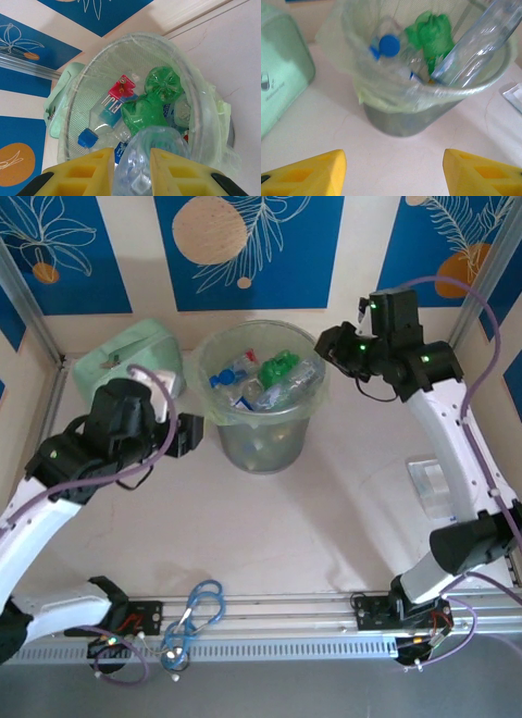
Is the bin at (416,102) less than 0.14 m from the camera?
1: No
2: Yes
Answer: 1
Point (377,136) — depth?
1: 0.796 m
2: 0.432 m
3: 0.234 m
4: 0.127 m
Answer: 2
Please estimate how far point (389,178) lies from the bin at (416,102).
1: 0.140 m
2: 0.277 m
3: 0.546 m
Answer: 2
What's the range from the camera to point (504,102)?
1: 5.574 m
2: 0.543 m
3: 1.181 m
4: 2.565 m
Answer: 2
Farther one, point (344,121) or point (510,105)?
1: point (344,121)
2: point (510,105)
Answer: 2
